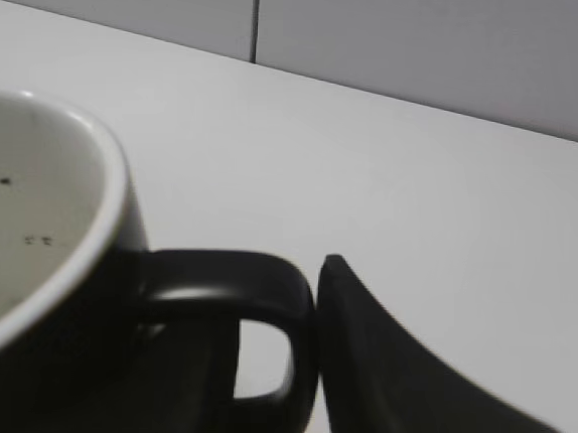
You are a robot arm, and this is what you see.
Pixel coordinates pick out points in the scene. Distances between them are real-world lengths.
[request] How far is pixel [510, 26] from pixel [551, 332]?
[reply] 6.9 inches.
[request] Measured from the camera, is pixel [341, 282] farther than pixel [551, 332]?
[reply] No.
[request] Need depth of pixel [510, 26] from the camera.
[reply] 10.5 inches.
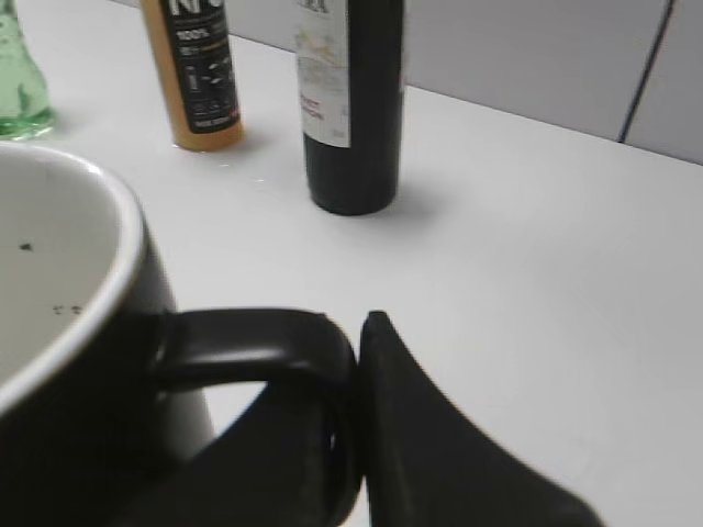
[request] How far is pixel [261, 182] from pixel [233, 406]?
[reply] 6.7 inches.
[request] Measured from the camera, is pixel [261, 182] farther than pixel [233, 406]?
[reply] Yes.
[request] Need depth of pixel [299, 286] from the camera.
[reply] 11.0 inches.
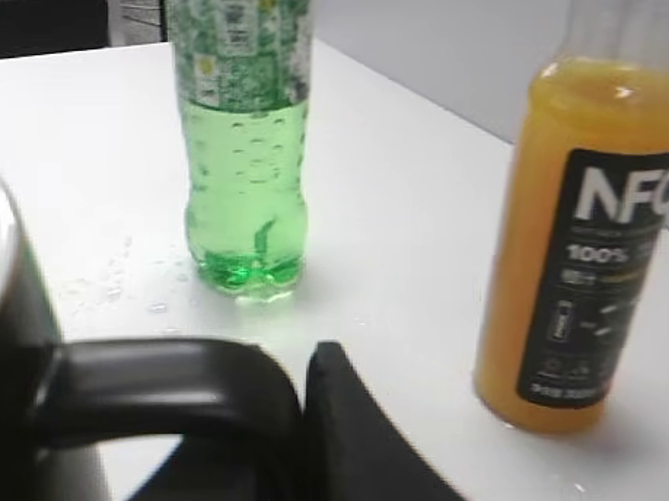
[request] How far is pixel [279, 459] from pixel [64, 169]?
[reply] 16.4 inches.
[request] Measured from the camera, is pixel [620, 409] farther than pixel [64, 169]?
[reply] No.
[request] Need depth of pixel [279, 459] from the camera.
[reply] 3.5 inches.
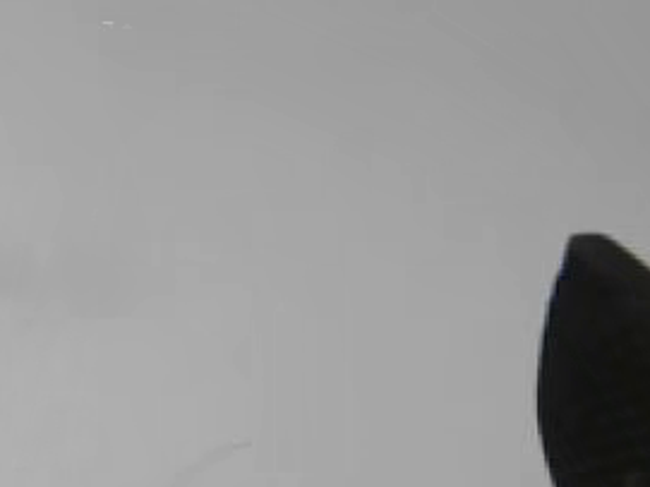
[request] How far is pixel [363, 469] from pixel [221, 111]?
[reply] 5.0 inches.
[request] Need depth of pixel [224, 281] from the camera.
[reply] 14.1 inches.
